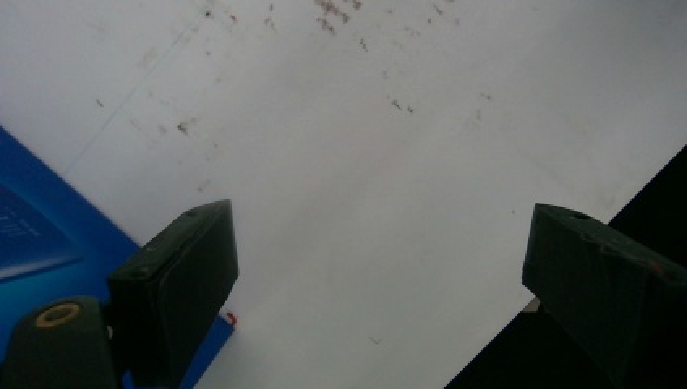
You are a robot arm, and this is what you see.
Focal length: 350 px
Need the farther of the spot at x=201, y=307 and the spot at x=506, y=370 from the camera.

spot at x=506, y=370

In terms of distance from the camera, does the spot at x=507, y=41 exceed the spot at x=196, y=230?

Yes.

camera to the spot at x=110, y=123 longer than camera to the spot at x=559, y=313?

Yes.

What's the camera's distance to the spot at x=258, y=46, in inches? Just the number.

9.1

